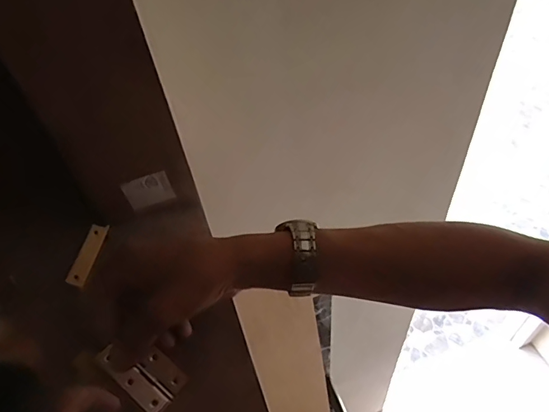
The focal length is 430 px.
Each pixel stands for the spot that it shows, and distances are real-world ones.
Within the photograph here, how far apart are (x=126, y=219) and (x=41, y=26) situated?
20.4 centimetres

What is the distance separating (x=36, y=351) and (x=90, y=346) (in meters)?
0.047

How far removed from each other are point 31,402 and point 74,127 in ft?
0.746

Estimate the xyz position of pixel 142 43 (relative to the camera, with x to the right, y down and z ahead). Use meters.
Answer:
(-0.103, -0.128, 0.356)

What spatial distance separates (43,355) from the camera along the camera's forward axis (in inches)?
15.30

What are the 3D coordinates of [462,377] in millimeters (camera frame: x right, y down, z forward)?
(865, 787, 1915)

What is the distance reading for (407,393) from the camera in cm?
195.7

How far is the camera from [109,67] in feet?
1.191

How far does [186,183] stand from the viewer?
474mm

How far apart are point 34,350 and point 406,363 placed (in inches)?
73.81

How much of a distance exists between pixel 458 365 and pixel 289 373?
102.7 centimetres

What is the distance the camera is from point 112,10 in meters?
0.332

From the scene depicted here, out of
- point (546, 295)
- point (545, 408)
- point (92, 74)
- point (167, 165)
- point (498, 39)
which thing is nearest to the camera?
point (546, 295)

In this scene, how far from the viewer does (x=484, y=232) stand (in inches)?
14.27

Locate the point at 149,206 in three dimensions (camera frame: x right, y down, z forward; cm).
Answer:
(-13.2, 0.1, 47.5)

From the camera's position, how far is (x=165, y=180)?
1.522 feet

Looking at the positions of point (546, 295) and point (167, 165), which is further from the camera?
point (167, 165)

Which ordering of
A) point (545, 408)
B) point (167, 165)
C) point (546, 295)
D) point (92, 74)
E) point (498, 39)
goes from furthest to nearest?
point (545, 408) → point (498, 39) → point (167, 165) → point (92, 74) → point (546, 295)

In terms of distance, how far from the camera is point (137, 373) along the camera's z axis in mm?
360

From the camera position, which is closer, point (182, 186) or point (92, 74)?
point (92, 74)

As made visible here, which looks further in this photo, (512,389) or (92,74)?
(512,389)

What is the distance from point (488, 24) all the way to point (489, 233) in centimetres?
48.9

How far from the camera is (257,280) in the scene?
362 millimetres
